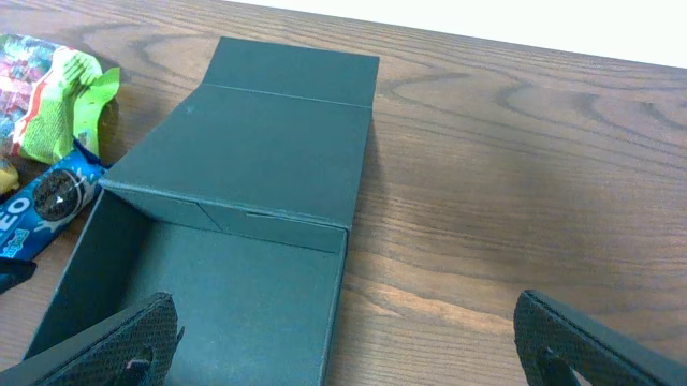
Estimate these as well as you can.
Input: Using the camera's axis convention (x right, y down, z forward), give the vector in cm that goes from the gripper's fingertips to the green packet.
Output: (-29.7, -14.1, 26.8)
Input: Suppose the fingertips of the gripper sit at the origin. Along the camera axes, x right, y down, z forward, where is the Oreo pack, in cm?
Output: (-26.5, -1.8, 20.9)
